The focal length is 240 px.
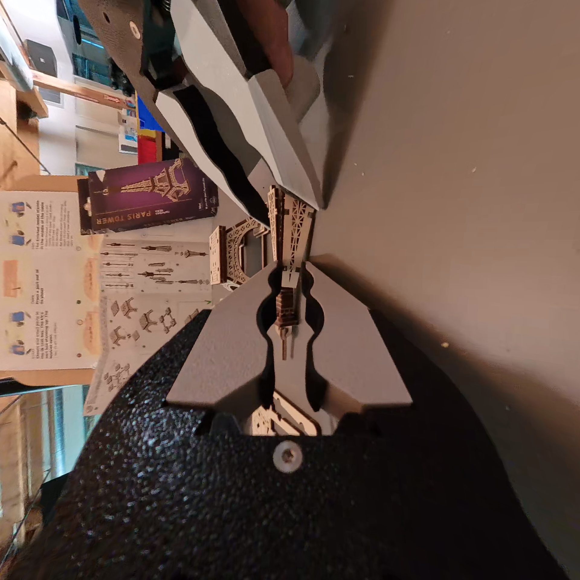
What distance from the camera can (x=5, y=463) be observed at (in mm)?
4450

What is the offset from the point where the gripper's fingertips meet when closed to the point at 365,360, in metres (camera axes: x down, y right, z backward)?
(0.036, 0.023, 0.077)

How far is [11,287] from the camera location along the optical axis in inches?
15.46

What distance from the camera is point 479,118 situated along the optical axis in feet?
0.24

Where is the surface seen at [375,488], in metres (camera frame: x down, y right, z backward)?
(0.037, 0.016, -0.046)

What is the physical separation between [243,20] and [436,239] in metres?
0.11

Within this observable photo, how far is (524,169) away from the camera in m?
0.06

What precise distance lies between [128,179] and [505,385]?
46.5 centimetres

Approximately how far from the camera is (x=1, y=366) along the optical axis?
1.287 ft

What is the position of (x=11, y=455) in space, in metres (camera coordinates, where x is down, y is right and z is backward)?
(3.086, -5.185, -4.533)

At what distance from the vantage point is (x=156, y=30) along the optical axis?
114 millimetres

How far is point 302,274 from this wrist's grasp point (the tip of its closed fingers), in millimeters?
26

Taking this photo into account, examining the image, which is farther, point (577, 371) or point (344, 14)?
point (344, 14)

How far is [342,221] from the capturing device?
0.413ft

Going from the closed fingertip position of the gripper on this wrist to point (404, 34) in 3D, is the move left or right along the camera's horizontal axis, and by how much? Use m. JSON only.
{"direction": "right", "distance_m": 0.044}

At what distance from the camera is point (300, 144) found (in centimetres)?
11.8

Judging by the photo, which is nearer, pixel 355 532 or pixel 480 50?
pixel 355 532

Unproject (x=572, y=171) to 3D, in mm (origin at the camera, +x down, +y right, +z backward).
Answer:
(-28, 66, -57)

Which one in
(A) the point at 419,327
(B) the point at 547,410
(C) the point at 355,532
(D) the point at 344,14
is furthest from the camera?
(D) the point at 344,14

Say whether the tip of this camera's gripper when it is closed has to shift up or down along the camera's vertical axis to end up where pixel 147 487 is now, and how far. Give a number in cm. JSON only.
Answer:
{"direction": "down", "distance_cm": 5.1}

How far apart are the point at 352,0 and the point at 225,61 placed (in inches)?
2.95

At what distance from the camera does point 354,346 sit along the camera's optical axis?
8.1 cm

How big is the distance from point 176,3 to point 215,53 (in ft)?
0.07

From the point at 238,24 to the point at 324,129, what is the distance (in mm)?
61

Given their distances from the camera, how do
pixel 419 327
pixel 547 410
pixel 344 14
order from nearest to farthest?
pixel 547 410 < pixel 419 327 < pixel 344 14

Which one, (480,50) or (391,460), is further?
(480,50)

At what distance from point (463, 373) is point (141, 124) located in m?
0.67
